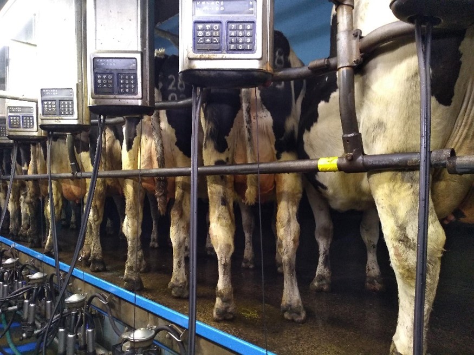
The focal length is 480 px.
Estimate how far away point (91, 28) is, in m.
2.259
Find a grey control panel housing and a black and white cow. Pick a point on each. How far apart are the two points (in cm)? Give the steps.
Grey control panel housing: at (23, 121), depth ≈ 360.4 cm
Black and white cow: at (242, 146), depth ≈ 263.5 cm
Difference across the image ≈ 165.7 cm
Depth difference = 360.4 - 263.5 = 96.9 cm
Straight-line distance = sqrt(difference across the image^2 + depth difference^2) = sqrt(165.7^2 + 96.9^2) = 192.0 cm
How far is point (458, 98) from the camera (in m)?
1.726
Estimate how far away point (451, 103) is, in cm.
172.2
